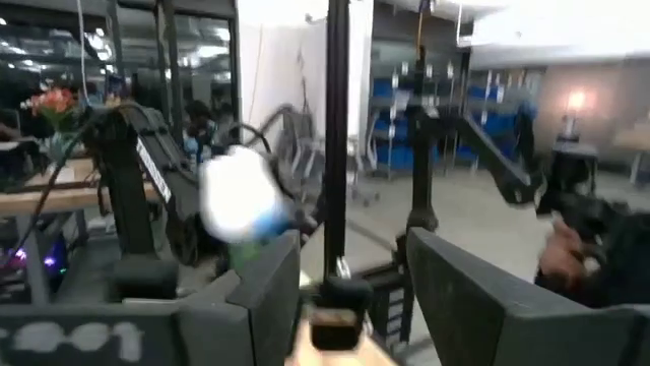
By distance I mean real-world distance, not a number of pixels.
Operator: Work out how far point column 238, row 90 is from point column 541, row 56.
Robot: 4.60 metres
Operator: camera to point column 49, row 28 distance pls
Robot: 3.50 metres
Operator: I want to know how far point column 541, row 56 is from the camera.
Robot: 5.01 metres
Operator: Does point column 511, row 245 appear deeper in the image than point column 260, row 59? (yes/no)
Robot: No
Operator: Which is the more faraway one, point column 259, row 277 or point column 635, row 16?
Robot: Point column 635, row 16
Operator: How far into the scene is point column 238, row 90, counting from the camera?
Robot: 4.47 metres
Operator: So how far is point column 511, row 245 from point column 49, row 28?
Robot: 5.27 metres
